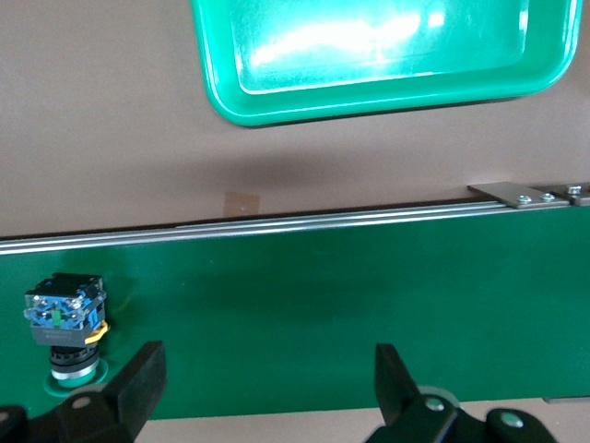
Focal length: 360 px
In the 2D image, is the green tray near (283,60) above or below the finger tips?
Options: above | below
above

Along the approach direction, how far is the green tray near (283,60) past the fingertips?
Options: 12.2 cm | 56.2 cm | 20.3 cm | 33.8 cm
12.2 cm

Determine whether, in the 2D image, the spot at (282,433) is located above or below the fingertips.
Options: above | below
below

